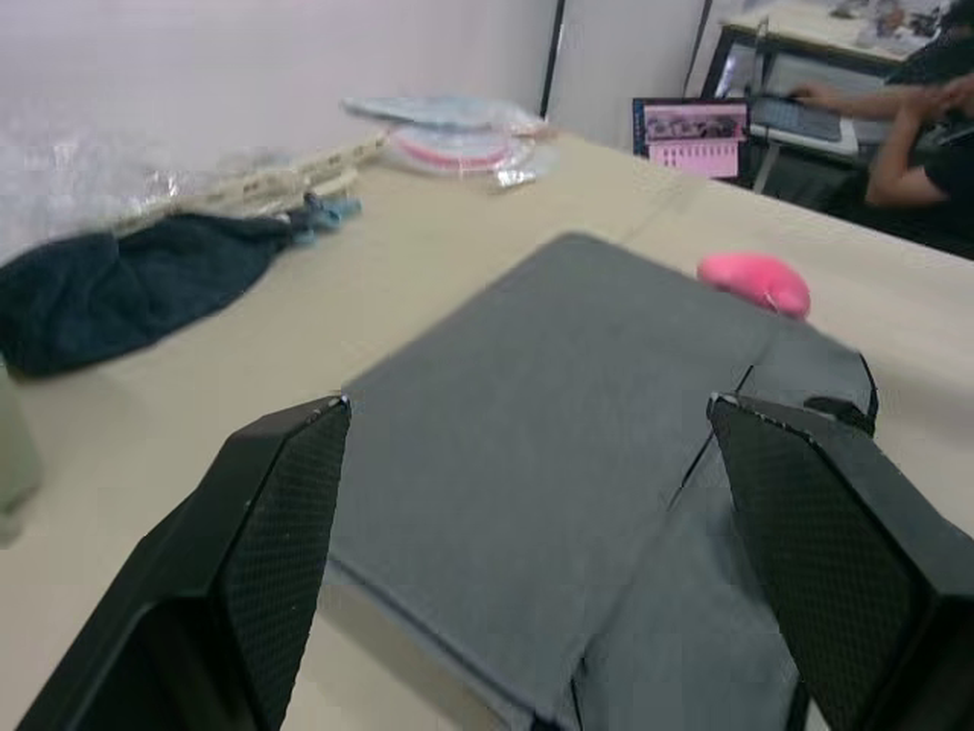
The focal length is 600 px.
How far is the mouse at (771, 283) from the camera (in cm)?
54.6
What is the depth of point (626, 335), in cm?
45.0
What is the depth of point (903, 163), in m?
1.193
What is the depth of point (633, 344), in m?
0.441
